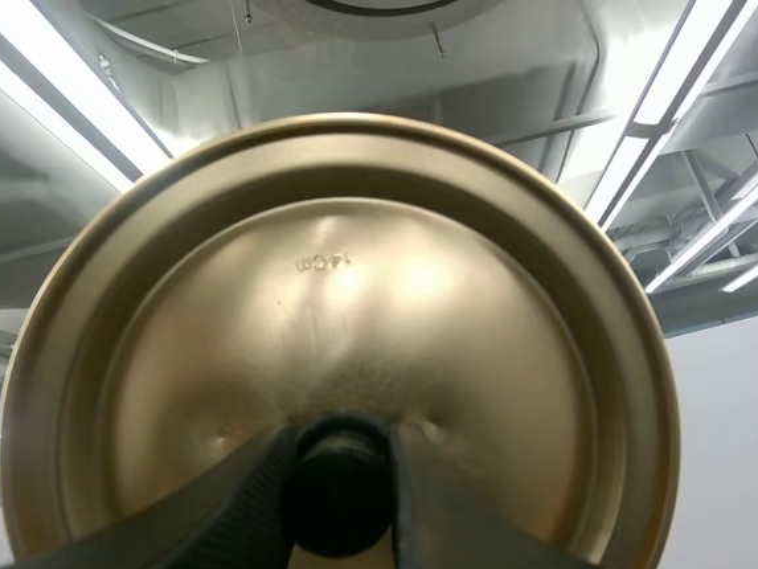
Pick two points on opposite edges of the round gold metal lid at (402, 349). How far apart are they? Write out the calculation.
Actual size ≈ 17.6 cm
Edge pixels: (26, 325), (668, 367)
Apparent size = √((668 - 26)² + (367 - 325)²) = 643 px
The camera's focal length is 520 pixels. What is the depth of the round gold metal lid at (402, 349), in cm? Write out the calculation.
Depth = focal length · actual size / apparent size = 520 · 17.6 / 643 = 14.2 cm
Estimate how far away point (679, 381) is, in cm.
44.2
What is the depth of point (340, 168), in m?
0.146
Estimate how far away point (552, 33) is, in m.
1.764
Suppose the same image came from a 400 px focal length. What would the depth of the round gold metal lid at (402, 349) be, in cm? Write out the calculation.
Depth = focal length · actual size / apparent size = 400 · 17.6 / 643 = 10.9 cm
